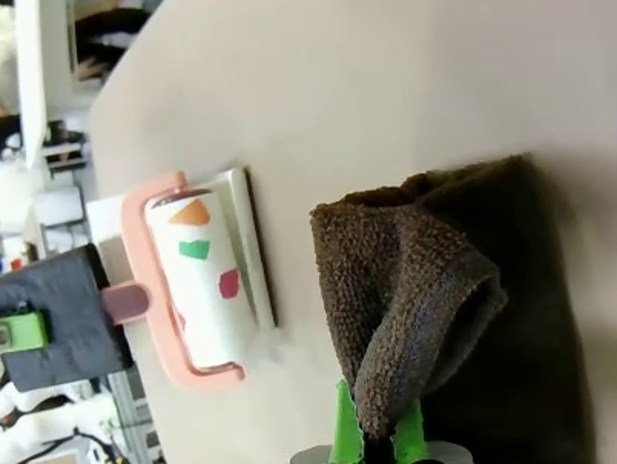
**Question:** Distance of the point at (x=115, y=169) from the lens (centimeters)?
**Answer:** 65.5 cm

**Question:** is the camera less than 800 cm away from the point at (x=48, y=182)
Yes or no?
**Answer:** yes

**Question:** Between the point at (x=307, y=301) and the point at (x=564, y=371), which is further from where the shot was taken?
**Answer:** the point at (x=307, y=301)

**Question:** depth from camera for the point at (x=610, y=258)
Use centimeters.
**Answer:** 15.9 cm

